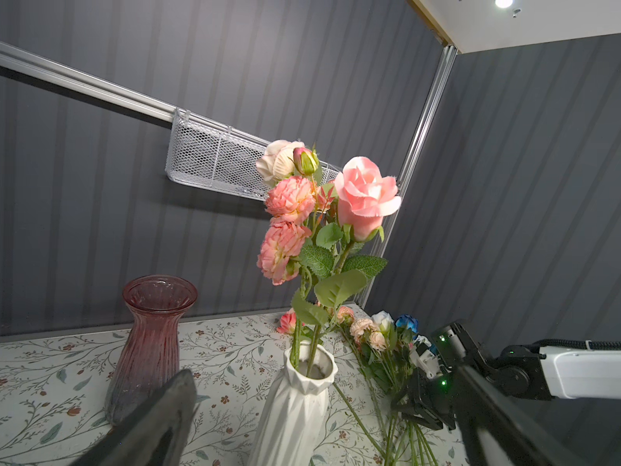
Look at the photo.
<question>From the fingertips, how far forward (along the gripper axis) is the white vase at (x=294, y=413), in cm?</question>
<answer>The white vase at (x=294, y=413) is 12.6 cm ahead.</answer>
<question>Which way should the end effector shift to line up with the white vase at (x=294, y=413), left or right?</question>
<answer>Left, that's it.</answer>
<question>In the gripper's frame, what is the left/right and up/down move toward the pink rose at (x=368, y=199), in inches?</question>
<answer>It's 1.4 in right and 0.8 in up.</answer>
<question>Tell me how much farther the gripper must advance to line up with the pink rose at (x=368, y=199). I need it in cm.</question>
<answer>Estimated 12.6 cm.</answer>
